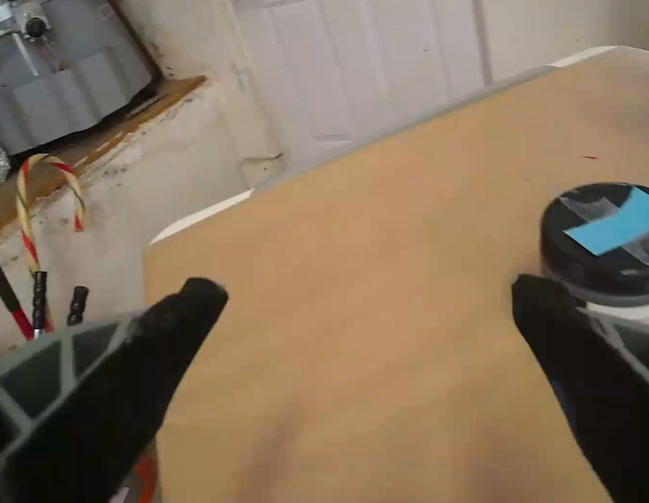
what depth is the jar at column 618, row 257 at
18.9 centimetres

what depth is pixel column 168, row 111 at
150.8 centimetres

what depth is pixel column 617, row 11 at
95.8 centimetres

what depth is pixel column 339, row 380 at
28.2 centimetres

what depth is pixel column 531, row 74 at
52.0 centimetres

what depth is pixel column 474, row 83 at
129.4 centimetres

Please give distance of pixel column 531, row 74 from the jar at column 618, row 257.
41.5 centimetres

What's the z-distance of pixel column 269, row 87 from the camera?
163.2 centimetres

